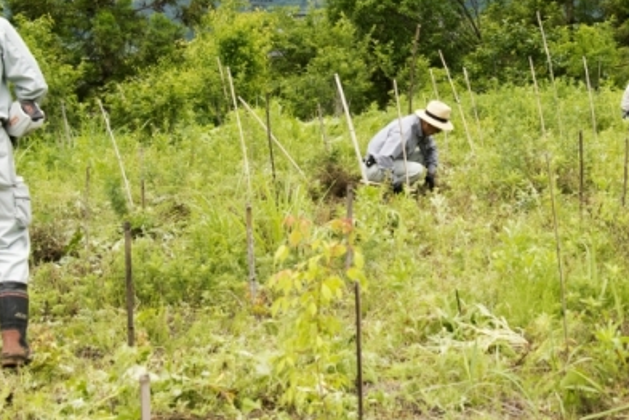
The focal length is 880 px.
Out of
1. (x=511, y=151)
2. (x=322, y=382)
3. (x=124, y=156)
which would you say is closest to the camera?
(x=322, y=382)

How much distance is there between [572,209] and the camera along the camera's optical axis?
5649 millimetres

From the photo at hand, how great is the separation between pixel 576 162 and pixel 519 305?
2941mm

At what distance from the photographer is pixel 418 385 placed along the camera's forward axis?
11.6 feet

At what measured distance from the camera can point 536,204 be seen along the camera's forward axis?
5.88 m

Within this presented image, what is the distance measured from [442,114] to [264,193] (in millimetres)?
1521

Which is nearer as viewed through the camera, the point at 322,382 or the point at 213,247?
the point at 322,382

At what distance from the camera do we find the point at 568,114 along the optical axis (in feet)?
28.2

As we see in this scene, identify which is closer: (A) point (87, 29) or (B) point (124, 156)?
(B) point (124, 156)

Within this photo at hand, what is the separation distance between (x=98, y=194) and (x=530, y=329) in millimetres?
4473

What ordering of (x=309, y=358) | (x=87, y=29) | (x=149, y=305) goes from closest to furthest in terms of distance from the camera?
(x=309, y=358) < (x=149, y=305) < (x=87, y=29)

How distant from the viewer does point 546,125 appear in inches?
335

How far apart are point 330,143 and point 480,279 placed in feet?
13.0

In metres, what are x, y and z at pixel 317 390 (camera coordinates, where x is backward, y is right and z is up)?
(-2.99, 0.01, -0.61)

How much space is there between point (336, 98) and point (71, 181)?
9006mm

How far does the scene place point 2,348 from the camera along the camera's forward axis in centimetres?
414

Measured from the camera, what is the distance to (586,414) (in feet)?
10.5

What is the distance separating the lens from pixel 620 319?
11.8 ft

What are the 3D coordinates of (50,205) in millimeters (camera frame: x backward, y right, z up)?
(-6803, -2025, 31)

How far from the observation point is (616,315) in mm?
3787

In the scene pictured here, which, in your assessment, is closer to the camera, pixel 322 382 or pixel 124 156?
pixel 322 382

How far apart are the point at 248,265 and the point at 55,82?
838cm

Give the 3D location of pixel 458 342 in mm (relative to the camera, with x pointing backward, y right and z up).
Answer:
(-3787, 624, -572)
